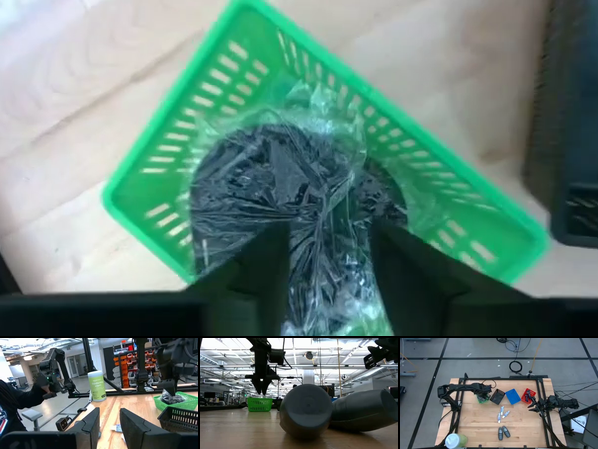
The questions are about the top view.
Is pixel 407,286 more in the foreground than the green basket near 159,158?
yes
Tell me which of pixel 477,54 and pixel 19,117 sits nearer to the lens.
It looks like pixel 477,54 is nearer.
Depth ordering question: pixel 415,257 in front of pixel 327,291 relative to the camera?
yes
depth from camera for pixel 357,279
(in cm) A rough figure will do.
13 cm, roughly.
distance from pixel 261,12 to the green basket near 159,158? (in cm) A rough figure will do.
8 cm or so.
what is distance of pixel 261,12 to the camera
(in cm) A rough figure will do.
Around 13 cm.
